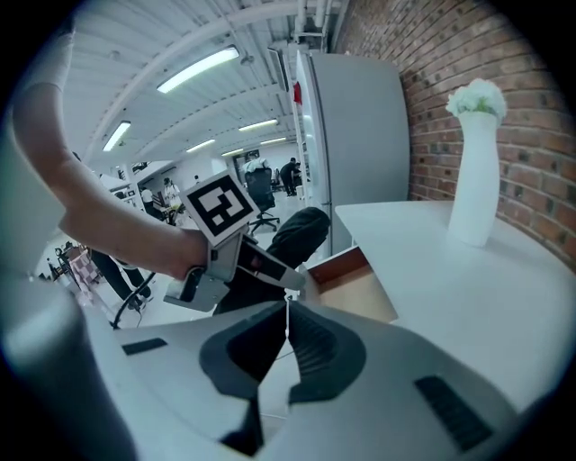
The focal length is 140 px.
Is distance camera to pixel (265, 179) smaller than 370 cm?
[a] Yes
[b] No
[a] Yes
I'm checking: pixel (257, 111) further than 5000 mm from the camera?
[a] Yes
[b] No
[b] No
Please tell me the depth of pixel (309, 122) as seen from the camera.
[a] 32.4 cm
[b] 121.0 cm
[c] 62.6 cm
[c] 62.6 cm
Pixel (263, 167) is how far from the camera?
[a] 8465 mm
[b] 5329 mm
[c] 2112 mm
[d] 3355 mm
[c] 2112 mm
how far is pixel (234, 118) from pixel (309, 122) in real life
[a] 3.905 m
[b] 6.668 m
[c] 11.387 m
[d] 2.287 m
[a] 3.905 m
